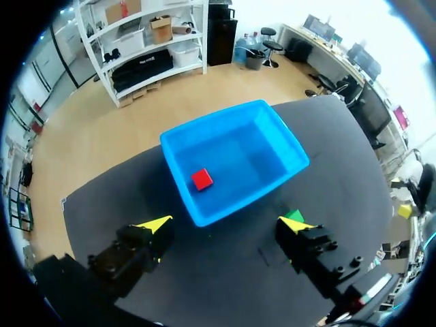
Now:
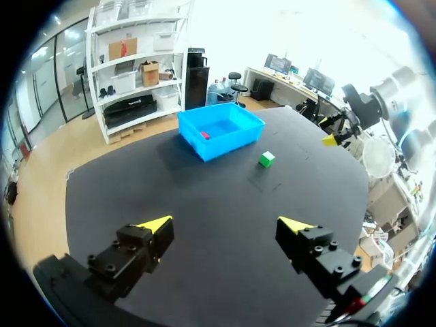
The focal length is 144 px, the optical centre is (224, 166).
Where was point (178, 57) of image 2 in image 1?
[198, 9]
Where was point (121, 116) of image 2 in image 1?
[130, 79]
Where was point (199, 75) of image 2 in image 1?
[224, 28]
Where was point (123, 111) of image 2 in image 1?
[133, 72]
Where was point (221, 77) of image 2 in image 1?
[252, 31]
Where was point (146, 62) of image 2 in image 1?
[154, 18]
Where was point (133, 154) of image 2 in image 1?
[117, 191]
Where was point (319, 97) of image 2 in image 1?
[363, 80]
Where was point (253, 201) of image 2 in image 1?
[254, 277]
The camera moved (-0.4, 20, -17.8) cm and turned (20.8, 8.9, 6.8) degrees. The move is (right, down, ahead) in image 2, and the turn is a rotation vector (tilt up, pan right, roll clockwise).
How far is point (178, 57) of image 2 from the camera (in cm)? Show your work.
Match in image 1: (198, 9)
Lens distortion: too large to triangulate
Depth ≈ 149.9 cm
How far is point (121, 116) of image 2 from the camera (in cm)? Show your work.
Match in image 1: (130, 79)
Lens distortion: too large to triangulate
Depth ≈ 129.7 cm
